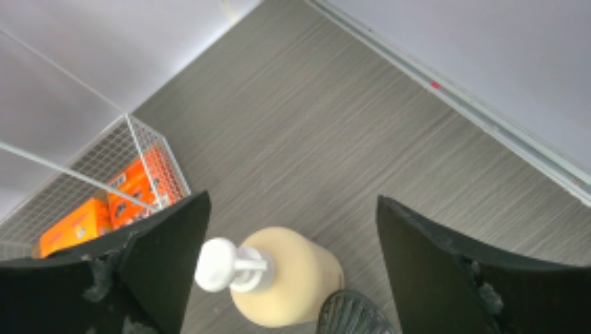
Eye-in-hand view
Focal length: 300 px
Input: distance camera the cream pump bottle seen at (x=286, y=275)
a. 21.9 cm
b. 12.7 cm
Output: a
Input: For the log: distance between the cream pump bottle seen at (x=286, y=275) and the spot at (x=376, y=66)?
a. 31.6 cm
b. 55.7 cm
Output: a
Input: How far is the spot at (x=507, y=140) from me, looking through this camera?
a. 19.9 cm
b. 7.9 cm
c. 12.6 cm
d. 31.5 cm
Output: d
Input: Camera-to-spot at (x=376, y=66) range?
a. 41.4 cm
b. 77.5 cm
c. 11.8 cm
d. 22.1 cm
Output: a
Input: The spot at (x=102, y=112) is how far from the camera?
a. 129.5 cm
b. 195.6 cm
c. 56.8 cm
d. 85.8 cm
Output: c
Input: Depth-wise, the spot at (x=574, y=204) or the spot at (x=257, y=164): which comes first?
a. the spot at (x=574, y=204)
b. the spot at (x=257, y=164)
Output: a
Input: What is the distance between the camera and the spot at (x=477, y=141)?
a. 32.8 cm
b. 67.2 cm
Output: a
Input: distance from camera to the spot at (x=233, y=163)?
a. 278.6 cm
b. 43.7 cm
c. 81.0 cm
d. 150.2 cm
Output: b
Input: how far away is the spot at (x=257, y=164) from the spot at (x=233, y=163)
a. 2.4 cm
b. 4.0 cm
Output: b
